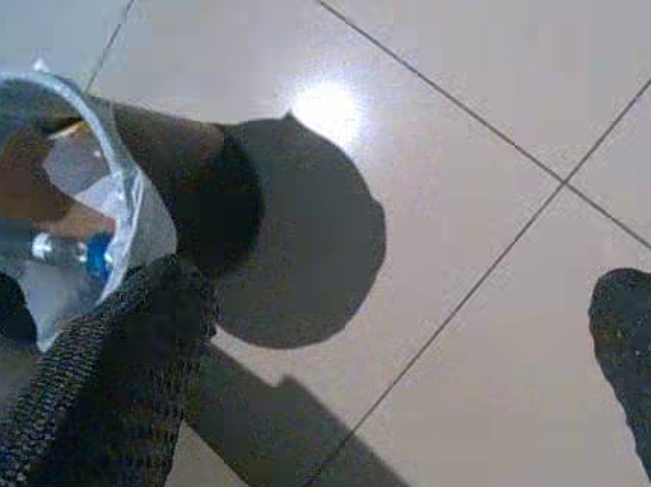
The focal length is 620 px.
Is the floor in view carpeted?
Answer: no, it's tiled
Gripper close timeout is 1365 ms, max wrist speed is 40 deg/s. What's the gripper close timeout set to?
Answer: 1365 ms
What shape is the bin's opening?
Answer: round
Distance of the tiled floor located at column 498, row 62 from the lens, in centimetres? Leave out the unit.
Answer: 67
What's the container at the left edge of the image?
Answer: a lined trash bin
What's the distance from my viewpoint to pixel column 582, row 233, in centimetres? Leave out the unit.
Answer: 65
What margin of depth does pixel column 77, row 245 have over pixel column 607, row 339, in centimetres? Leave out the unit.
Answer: 54
